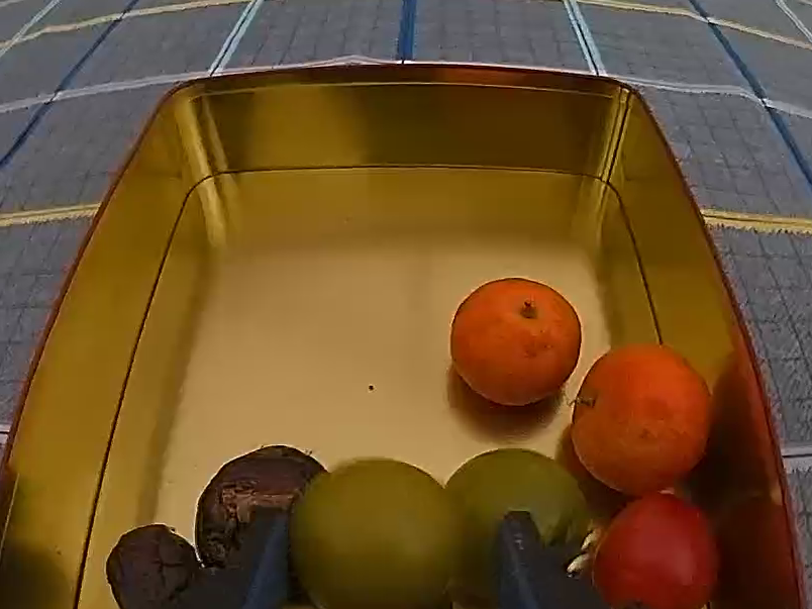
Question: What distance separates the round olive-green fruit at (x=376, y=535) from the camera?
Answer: about 11.5 cm

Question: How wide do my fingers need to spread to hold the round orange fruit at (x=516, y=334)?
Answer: about 3.6 cm

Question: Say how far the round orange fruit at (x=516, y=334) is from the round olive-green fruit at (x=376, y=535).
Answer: about 7.3 cm

